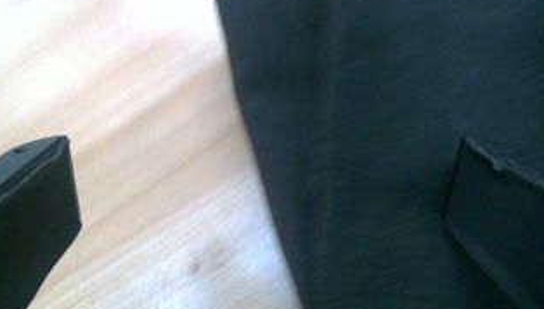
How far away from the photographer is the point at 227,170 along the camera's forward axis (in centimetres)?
15.0

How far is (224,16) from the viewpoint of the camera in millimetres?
173

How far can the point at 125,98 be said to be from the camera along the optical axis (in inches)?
6.78

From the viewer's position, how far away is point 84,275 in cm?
14.5

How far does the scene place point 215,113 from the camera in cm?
16.1

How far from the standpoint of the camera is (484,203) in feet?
0.283

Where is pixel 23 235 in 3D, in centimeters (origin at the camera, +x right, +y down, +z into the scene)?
(-4.8, 1.5, 6.7)

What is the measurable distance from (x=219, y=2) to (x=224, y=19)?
11mm

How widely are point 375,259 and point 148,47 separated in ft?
0.465

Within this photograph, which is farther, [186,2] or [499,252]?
[186,2]

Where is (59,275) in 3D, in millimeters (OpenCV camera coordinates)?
(-88, 50, 147)

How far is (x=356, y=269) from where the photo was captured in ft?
0.356

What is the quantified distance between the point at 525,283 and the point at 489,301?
28mm

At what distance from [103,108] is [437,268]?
5.97 inches

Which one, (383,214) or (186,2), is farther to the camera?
(186,2)

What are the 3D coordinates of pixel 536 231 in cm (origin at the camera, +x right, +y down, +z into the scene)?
(4.8, 1.4, 7.3)

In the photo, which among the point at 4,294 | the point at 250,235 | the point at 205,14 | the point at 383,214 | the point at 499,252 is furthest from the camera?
the point at 205,14

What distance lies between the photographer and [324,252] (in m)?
0.114

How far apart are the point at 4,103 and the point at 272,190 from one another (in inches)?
6.16

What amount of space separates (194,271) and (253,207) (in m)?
0.033

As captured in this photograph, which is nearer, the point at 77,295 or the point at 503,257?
the point at 503,257

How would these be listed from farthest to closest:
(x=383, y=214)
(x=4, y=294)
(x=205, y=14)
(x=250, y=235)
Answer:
(x=205, y=14), (x=250, y=235), (x=383, y=214), (x=4, y=294)

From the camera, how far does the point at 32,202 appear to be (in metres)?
0.070
